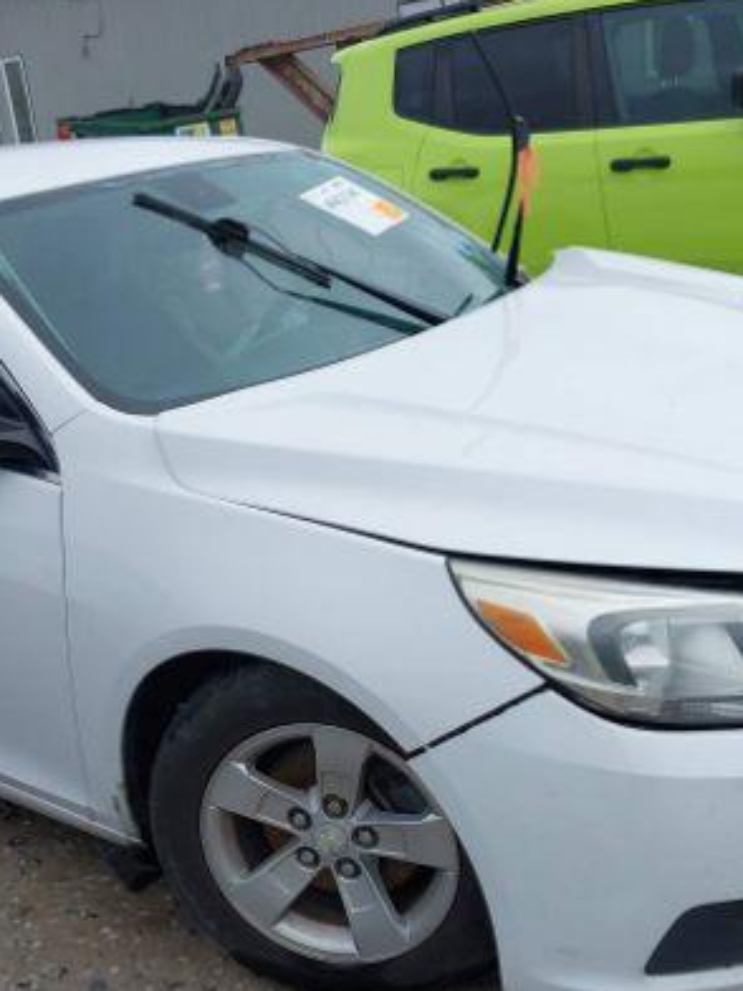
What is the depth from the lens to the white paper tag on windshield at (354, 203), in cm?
358.0
